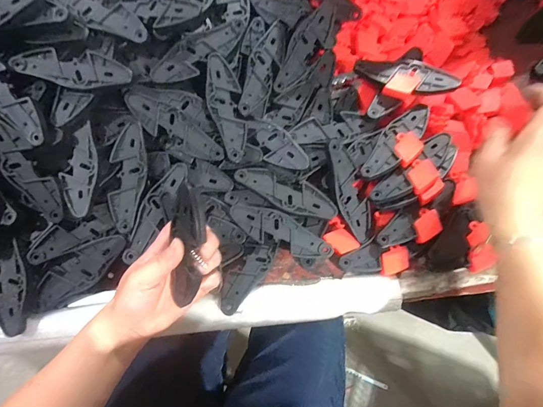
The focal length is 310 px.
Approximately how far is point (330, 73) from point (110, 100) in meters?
0.280

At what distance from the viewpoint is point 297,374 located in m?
0.480

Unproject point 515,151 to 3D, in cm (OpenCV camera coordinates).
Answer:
(23.2, -4.9, 32.0)

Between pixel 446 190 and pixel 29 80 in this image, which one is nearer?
pixel 29 80

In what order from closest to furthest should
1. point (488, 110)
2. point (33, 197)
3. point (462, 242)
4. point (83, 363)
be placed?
point (83, 363), point (33, 197), point (462, 242), point (488, 110)

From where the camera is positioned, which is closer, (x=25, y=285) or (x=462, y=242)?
(x=25, y=285)

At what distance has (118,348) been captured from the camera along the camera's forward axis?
30.2 centimetres

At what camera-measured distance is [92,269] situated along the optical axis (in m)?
0.335

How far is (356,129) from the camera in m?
0.418

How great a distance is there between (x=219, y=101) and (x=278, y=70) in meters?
0.093

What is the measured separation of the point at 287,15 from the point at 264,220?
0.885 ft

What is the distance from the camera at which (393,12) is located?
0.464 meters

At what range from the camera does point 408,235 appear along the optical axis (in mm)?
388

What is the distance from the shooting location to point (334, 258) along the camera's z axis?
1.263 ft

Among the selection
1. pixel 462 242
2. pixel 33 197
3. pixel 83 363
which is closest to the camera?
pixel 83 363

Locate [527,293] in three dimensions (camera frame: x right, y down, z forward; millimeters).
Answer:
(224, 80, 293)

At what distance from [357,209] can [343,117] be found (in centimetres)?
12.1

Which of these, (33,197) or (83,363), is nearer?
(83,363)

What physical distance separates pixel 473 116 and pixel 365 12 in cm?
20.6

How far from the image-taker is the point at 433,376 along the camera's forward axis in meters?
0.967

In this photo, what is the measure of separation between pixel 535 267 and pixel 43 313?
492 millimetres

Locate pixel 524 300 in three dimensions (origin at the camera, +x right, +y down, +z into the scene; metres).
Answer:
(0.222, 0.086, 0.293)

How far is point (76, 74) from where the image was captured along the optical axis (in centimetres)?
33.0
